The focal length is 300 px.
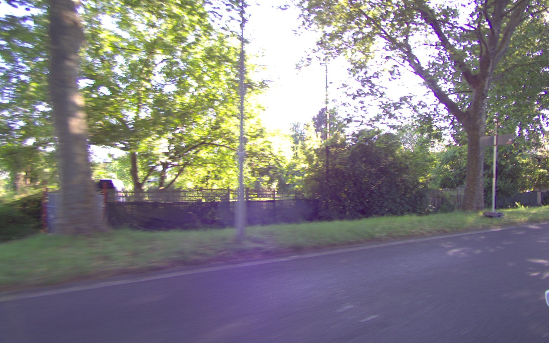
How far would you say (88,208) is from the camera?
597cm

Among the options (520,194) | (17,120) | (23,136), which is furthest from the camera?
(520,194)

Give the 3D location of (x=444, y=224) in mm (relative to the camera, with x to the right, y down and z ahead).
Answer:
(4751, 1430, 8366)

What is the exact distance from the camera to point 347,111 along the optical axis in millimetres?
13911

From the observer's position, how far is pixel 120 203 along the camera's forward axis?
12.5 metres

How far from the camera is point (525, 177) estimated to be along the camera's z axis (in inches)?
1002

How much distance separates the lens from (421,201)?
20.1 m

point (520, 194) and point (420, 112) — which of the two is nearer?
point (420, 112)

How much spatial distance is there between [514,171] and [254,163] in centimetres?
2513

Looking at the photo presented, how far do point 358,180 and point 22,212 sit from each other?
58.0 feet

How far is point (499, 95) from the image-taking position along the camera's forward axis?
633 inches

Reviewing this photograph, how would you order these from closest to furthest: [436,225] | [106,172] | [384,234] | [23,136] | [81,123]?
[81,123]
[384,234]
[436,225]
[106,172]
[23,136]

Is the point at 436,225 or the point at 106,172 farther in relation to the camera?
the point at 106,172

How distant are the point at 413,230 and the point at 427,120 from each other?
1024 cm

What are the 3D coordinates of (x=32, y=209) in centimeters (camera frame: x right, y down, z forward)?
(-1256, 191, 1531)

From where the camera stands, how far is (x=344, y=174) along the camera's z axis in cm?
1695

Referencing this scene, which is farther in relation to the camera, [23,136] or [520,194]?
[520,194]

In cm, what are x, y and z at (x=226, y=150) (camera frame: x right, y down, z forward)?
(-296, -125, 1823)

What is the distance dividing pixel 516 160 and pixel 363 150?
62.8ft

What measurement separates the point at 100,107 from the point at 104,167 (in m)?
2.40

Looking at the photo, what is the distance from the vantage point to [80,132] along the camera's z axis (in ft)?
19.3

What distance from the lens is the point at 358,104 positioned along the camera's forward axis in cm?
1152

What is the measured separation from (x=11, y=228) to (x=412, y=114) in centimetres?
2044
